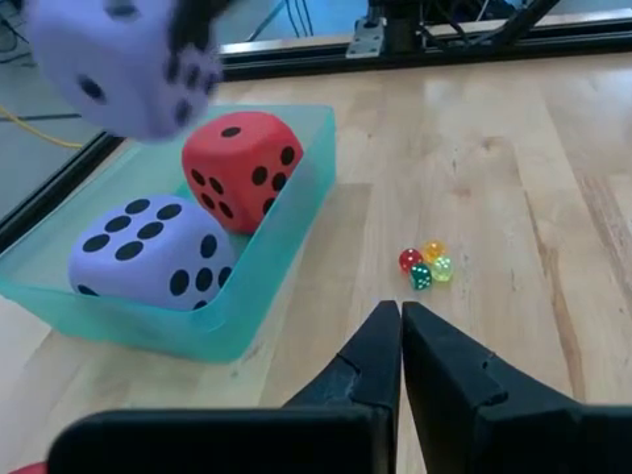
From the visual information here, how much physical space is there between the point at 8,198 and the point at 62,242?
7.623 ft

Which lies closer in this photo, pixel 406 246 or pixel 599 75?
pixel 406 246

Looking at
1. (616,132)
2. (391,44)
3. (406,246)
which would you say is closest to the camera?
(406,246)

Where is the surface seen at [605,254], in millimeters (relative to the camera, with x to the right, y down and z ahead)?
(218, 13, 300)

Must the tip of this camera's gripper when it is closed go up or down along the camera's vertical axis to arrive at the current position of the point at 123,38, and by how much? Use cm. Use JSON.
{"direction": "up", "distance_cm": 11.8}

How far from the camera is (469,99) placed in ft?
1.68

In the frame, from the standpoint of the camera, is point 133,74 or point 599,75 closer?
point 133,74

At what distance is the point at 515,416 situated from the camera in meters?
0.04

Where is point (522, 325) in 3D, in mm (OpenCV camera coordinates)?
(138, 60, 273)

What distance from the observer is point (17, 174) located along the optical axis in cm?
246.4

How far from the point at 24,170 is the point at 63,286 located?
8.433ft

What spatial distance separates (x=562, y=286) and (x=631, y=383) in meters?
0.08

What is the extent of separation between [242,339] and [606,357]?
0.23 meters

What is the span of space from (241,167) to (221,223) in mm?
75

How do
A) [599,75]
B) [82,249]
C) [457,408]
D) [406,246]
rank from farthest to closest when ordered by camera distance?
1. [599,75]
2. [406,246]
3. [82,249]
4. [457,408]

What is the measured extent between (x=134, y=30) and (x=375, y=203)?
239mm

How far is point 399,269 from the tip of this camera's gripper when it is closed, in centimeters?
22.9

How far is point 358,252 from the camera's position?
355 millimetres

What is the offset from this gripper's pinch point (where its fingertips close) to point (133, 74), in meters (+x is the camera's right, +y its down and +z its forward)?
(-0.114, -0.104, 0.121)

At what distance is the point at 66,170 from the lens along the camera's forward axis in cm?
52.5

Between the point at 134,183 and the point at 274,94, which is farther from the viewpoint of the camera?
the point at 274,94

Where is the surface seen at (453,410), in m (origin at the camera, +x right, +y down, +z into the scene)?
(0.021, 0.026, 0.063)

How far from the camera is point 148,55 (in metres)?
0.23

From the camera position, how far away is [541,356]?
10.01 inches

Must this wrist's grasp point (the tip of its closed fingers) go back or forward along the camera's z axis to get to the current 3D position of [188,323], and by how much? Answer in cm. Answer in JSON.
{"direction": "forward", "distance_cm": 15.2}

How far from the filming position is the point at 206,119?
1.529ft

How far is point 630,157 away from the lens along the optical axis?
0.38m
